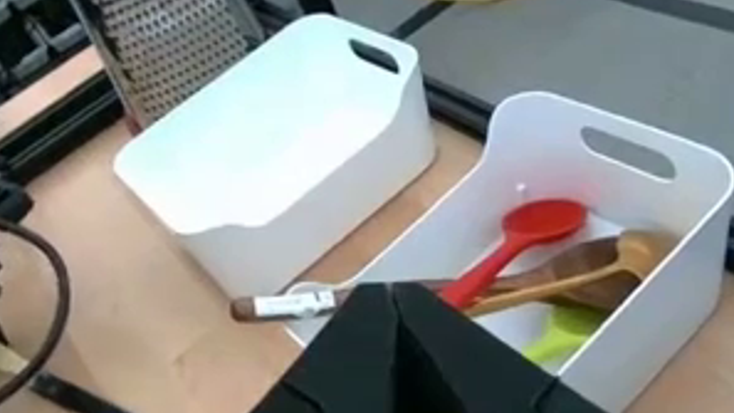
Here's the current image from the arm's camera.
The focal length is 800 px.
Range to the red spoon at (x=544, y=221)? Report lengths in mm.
About 461 mm.
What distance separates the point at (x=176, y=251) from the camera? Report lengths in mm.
About 591 mm.
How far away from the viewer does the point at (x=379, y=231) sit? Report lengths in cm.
About 54 cm.
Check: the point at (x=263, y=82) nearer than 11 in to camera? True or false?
False.
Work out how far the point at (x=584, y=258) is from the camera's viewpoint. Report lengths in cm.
About 43 cm.
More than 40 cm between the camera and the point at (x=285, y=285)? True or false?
True.
